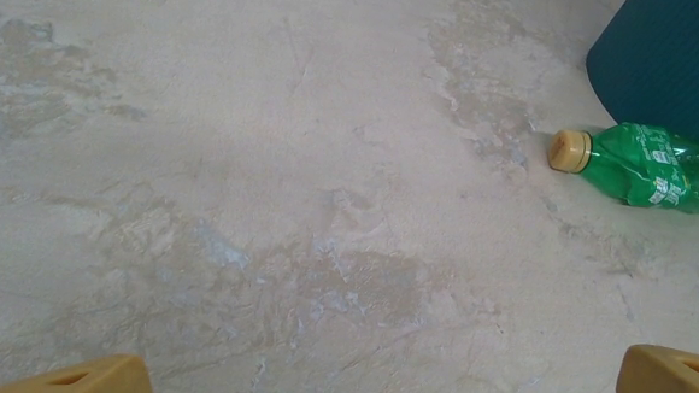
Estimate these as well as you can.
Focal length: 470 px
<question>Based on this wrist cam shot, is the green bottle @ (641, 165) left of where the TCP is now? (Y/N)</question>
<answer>N</answer>
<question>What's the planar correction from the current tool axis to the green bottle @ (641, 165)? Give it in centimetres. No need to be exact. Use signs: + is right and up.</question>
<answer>[19, -5]</answer>
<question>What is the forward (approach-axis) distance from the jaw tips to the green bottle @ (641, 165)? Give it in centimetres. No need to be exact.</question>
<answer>25</answer>
